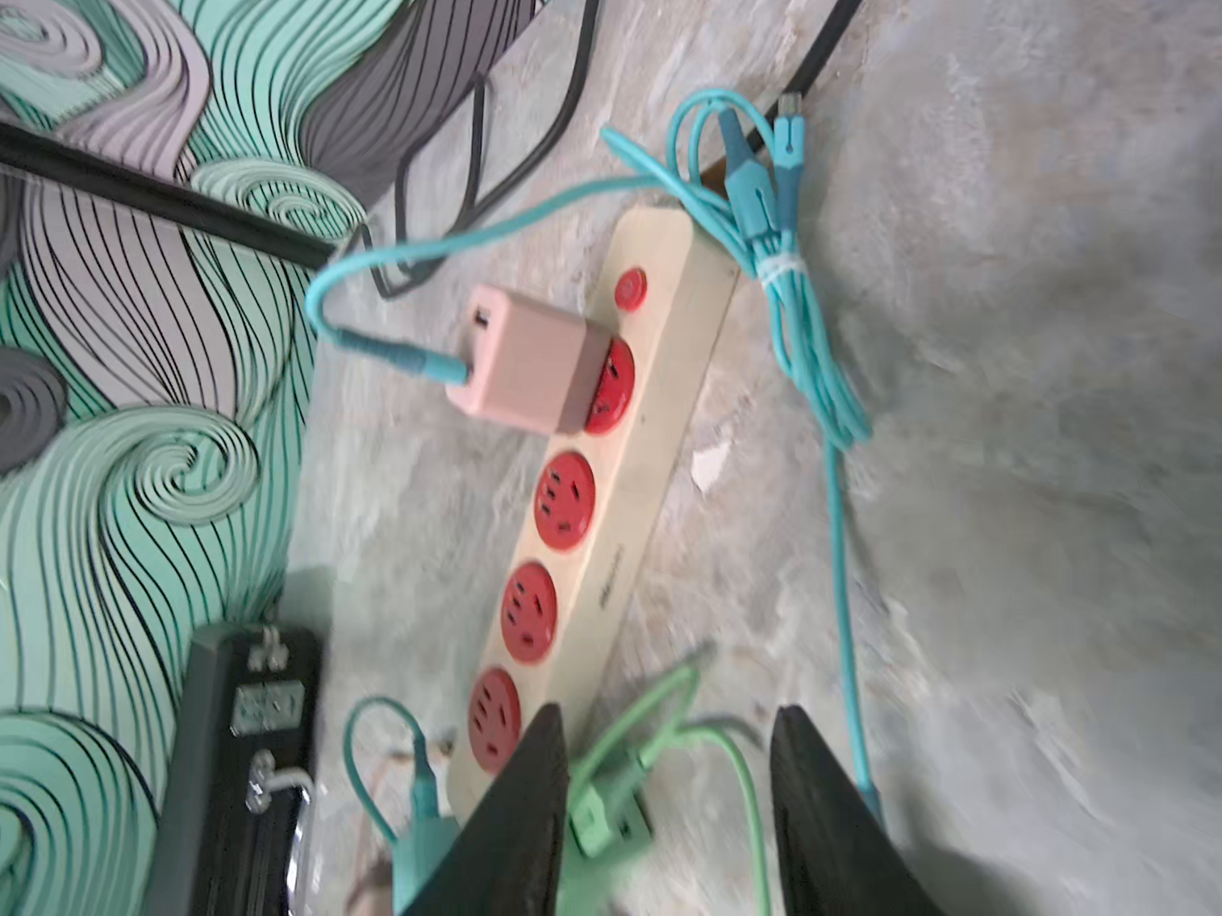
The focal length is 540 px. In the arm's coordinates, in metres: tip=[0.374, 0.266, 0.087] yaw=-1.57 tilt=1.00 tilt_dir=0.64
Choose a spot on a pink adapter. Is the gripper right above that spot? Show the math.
Pink adapter: pixel (535, 349)
Going straight down, the gripper lands at: (859, 683)
Offset right in the image ~ -0.074 m
Offset up in the image ~ 0.095 m
Image right, in the arm's axes = (cos(yaw), sin(yaw)) = (cos(-1.57), sin(-1.57)) = (0.001, -1.000)
Image up, in the arm's axes = (-sin(yaw), cos(yaw)) = (1.000, 0.001)
Move = offset right * image right + offset up * image up = -0.074 * (0.001, -1.000) + 0.095 * (1.000, 0.001) = (0.095, 0.074) m
New position = tip + move = (0.374, 0.266) + (0.095, 0.074) = (0.469, 0.340) m
Distance to move = sqrt(0.095**2 + 0.074**2) = 0.120 m
Lined up (within 0.02 m)? 0.120 >= 0.02, so no
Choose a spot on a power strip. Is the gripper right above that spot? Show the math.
Power strip: pixel (670, 276)
Going straight down, the gripper lands at: (859, 683)
Offset right in the image ~ -0.043 m
Offset up in the image ~ 0.123 m
Image right, in the arm's axes = (cos(yaw), sin(yaw)) = (cos(-1.57), sin(-1.57)) = (0.001, -1.000)
Image up, in the arm's axes = (-sin(yaw), cos(yaw)) = (1.000, 0.001)
Move = offset right * image right + offset up * image up = -0.043 * (0.001, -1.000) + 0.123 * (1.000, 0.001) = (0.123, 0.043) m
New position = tip + move = (0.374, 0.266) + (0.123, 0.043) = (0.497, 0.309) m
Distance to move = sqrt(0.123**2 + 0.043**2) = 0.130 m
Lined up (within 0.02 m)? 0.130 >= 0.02, so no
